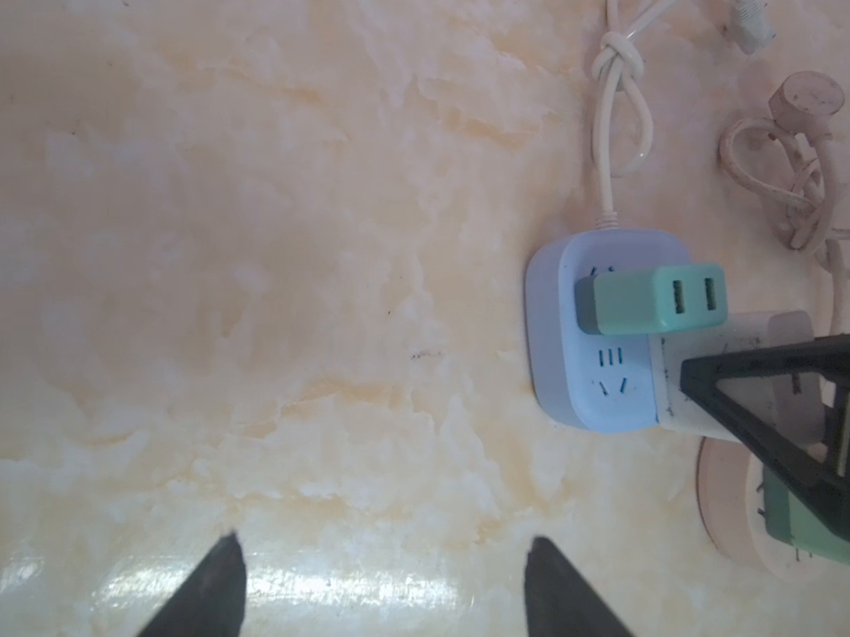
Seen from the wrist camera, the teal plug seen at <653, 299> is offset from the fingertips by 0.113 m to the right.
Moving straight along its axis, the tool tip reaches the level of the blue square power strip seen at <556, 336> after 0.131 m.
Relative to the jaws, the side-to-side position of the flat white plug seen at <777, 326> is 0.171 m to the right.
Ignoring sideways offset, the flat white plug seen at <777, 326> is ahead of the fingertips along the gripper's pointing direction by 0.107 m.
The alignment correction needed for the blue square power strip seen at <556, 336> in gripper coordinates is 0.087 m to the right and 0.025 m down.
